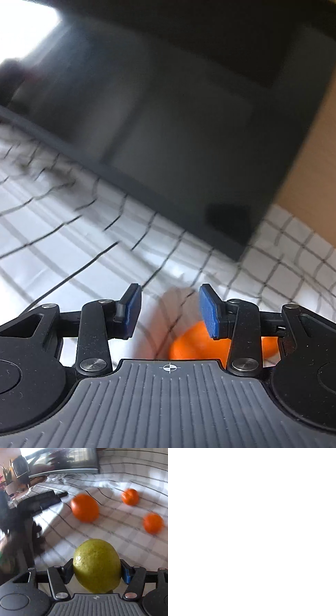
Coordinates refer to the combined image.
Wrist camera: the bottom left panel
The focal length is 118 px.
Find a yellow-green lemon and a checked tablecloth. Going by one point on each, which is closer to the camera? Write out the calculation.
Yellow-green lemon: at (97, 565), depth ≈ 10.2 cm
Checked tablecloth: at (165, 479), depth ≈ 25.5 cm
Depths: 10.2 < 25.5
Closer to the camera: yellow-green lemon
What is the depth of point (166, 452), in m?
0.240
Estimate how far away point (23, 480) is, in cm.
76.5
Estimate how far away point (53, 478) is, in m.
0.597
